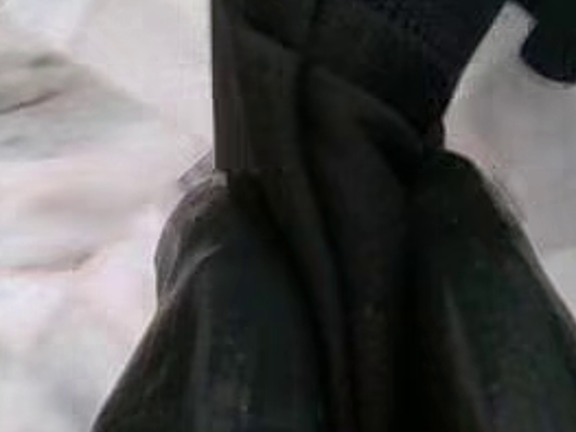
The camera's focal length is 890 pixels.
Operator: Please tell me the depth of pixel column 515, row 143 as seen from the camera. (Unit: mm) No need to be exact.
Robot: 1018
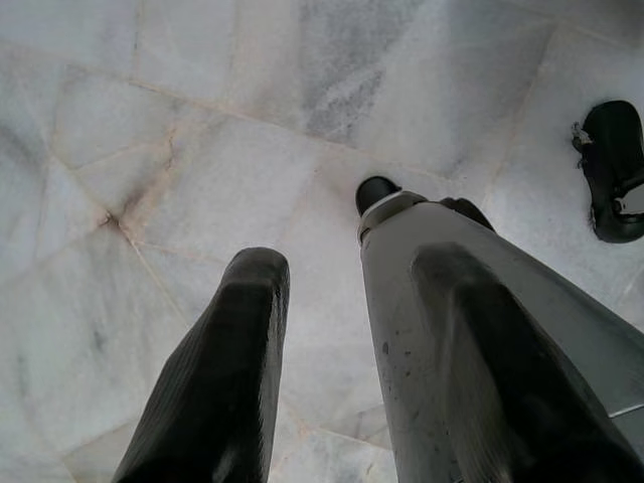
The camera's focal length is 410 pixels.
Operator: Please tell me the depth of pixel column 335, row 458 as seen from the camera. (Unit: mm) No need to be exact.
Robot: 709
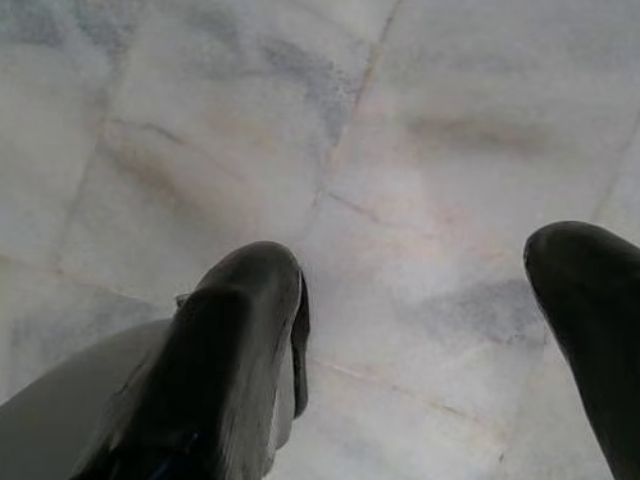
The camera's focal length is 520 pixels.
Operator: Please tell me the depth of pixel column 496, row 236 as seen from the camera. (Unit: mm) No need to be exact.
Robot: 638
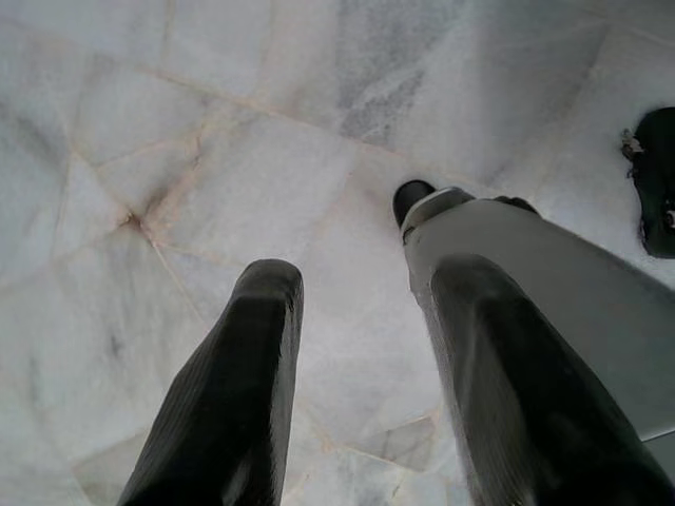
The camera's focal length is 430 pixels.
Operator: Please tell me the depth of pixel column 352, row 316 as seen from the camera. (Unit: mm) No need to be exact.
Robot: 657
